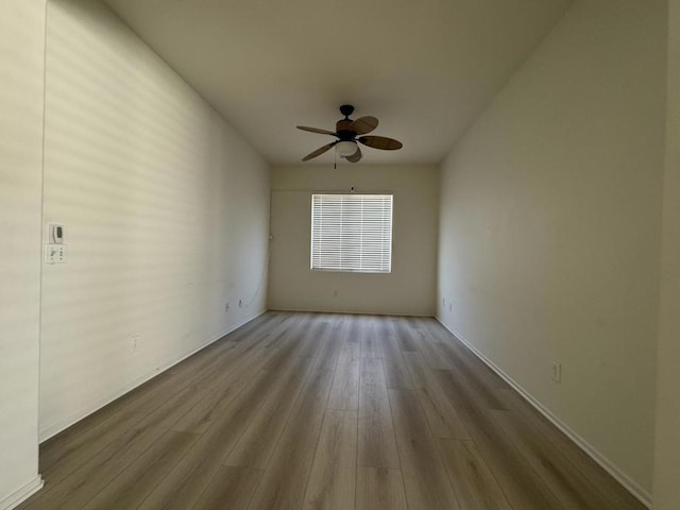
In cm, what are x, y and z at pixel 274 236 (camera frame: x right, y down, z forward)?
(-125, -35, 575)

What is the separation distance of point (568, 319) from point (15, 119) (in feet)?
9.71

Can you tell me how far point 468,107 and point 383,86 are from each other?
1.05m

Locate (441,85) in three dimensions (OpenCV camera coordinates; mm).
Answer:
(972, -1624, 2889)

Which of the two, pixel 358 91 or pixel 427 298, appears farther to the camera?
pixel 427 298

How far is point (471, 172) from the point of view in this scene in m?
3.72

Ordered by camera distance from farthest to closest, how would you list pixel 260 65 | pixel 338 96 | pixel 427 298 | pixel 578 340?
pixel 427 298
pixel 338 96
pixel 260 65
pixel 578 340

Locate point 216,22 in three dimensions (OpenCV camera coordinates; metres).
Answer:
(-0.89, -1.67, 2.17)

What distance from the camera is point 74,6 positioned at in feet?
5.97

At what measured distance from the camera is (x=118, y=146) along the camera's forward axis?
2.16 meters

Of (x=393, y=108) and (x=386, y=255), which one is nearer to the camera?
(x=393, y=108)

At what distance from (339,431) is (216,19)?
9.47 ft

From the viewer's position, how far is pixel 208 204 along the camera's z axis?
11.2ft

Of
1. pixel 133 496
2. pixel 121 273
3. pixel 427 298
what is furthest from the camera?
pixel 427 298

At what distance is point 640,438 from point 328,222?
4884 millimetres

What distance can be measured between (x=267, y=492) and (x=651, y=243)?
2.02 m

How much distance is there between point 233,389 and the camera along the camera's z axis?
2.35m

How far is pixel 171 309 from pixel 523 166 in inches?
129

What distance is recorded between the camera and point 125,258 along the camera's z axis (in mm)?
2238

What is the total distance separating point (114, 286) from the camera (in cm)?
214

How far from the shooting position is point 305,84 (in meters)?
2.90

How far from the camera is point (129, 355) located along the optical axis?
227 centimetres

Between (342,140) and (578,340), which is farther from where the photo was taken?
(342,140)
